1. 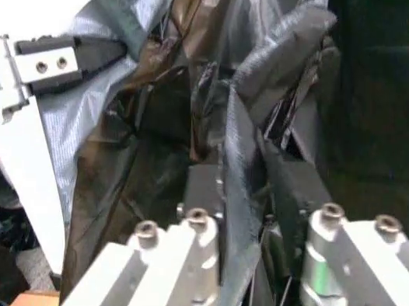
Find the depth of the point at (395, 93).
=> 0.245 m
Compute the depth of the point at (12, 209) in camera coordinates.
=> 1.052 m
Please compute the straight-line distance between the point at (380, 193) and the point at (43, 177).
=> 0.702 m
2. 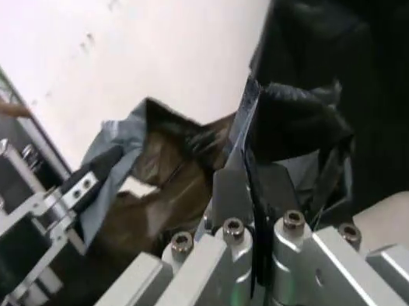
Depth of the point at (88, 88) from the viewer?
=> 0.621 m
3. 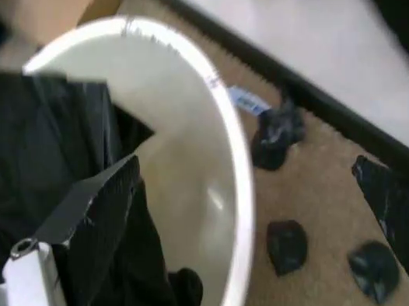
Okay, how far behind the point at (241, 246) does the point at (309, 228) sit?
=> 0.241 m
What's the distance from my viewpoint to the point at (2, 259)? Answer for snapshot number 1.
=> 0.834 m
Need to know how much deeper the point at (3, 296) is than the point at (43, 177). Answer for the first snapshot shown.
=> 0.130 m
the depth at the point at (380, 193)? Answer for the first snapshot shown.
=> 0.278 m
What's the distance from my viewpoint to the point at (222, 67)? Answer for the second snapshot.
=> 0.463 m
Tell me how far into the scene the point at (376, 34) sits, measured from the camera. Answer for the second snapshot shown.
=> 0.318 m
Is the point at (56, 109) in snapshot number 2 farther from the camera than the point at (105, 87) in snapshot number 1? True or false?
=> true
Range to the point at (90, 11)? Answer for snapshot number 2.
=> 0.526 m
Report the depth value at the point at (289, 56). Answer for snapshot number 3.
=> 0.397 m
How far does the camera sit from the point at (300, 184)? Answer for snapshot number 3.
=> 0.409 m
